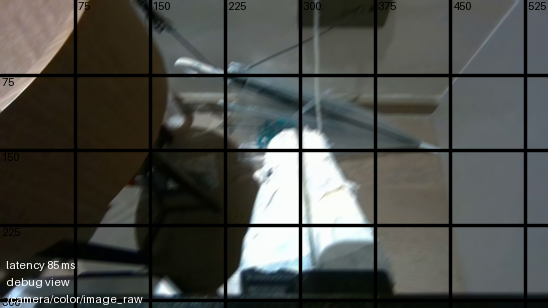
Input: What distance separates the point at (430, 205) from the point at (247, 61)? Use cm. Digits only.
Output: 58.5
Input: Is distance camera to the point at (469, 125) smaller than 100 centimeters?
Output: yes
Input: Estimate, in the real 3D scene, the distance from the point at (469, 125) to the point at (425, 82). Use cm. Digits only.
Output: 15.4
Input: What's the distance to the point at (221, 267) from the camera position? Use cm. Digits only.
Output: 67.8
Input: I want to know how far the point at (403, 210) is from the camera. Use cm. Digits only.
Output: 70.3
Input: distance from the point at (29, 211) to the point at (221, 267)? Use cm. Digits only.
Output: 49.9
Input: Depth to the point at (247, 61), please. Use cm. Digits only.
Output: 67.3
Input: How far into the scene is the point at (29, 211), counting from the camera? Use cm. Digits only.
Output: 23.9
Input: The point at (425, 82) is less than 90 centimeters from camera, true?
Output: yes
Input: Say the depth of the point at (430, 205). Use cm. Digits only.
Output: 70.2
